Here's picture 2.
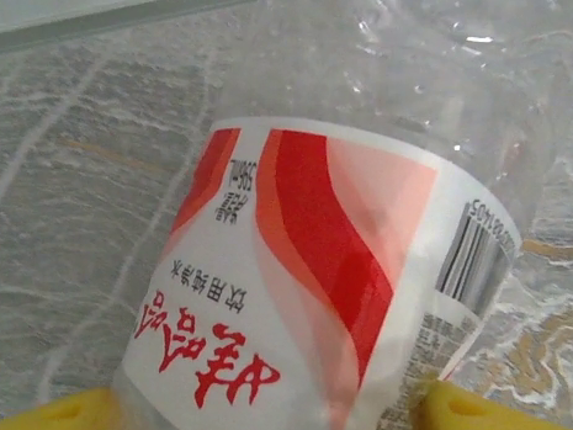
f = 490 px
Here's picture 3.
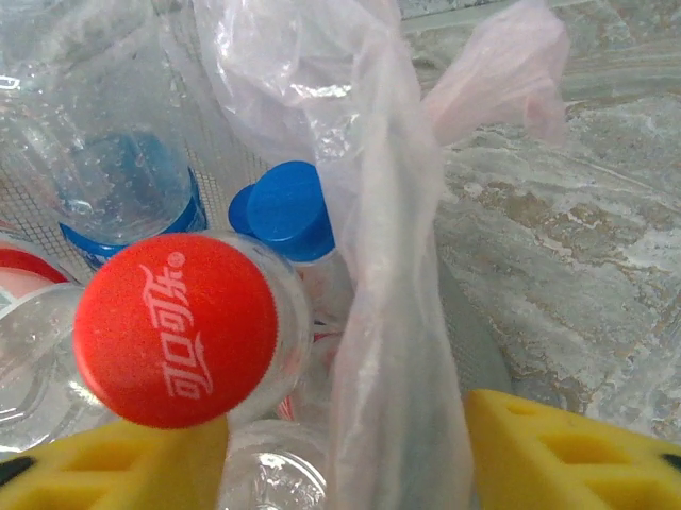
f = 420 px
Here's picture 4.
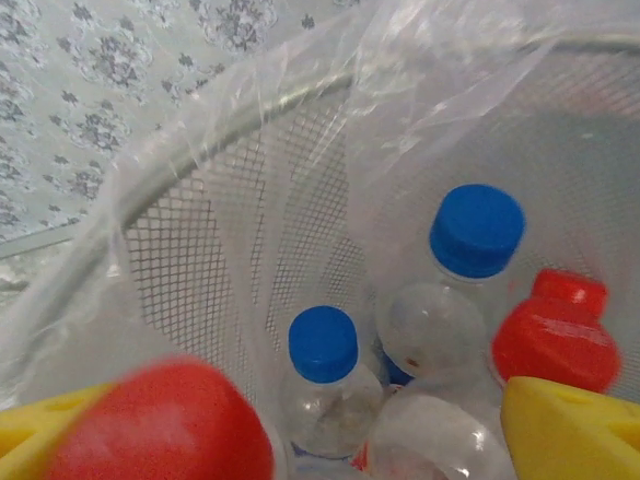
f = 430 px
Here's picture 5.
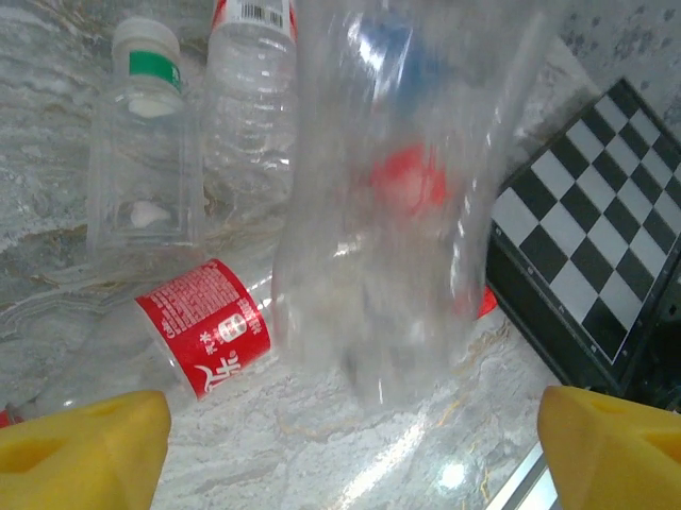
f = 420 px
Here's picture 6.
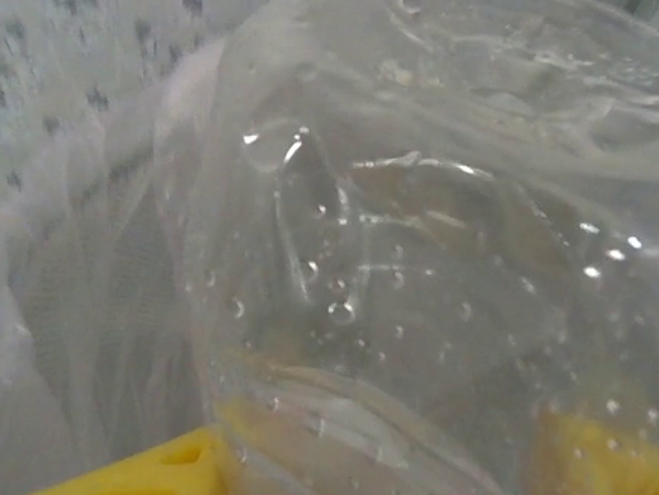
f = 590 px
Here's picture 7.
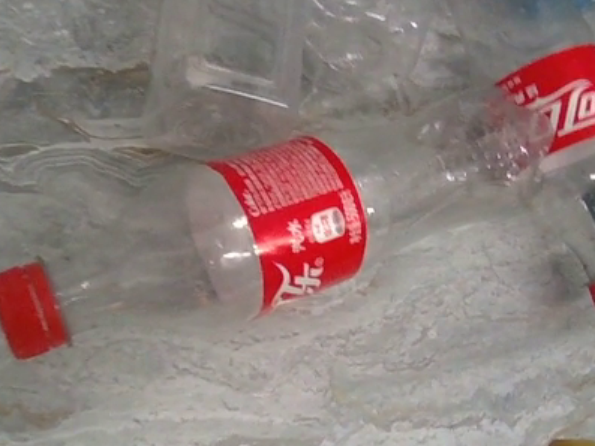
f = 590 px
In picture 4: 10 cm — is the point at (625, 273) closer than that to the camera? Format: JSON {"answer": false}
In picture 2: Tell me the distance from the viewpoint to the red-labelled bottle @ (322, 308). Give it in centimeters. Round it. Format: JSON {"answer_cm": 8}
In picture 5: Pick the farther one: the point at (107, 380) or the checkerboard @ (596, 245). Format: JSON {"answer": "checkerboard @ (596, 245)"}
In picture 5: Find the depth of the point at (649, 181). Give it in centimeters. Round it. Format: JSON {"answer_cm": 44}
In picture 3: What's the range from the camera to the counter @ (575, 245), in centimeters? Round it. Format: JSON {"answer_cm": 31}
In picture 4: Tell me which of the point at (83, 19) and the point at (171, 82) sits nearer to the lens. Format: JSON {"answer": "point at (83, 19)"}
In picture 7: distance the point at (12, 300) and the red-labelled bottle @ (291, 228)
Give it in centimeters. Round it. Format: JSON {"answer_cm": 9}
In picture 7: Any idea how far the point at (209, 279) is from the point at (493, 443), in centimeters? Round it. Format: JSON {"answer_cm": 17}
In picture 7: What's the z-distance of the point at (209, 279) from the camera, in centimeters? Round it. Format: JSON {"answer_cm": 20}
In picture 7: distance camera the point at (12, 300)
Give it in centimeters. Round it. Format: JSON {"answer_cm": 18}
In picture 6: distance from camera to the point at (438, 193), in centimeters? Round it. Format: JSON {"answer_cm": 16}
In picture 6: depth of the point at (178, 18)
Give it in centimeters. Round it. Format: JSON {"answer_cm": 33}
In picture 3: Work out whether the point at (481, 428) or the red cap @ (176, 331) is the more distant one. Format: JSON {"answer": "point at (481, 428)"}
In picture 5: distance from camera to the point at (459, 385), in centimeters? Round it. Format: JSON {"answer_cm": 31}
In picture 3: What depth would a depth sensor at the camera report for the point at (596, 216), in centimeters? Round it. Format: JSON {"answer_cm": 31}
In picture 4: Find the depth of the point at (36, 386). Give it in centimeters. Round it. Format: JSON {"answer_cm": 10}
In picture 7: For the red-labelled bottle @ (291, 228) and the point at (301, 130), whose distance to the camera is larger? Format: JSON {"answer": "point at (301, 130)"}
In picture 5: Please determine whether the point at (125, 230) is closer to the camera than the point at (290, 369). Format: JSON {"answer": true}
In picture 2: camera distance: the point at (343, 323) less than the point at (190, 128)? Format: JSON {"answer": true}
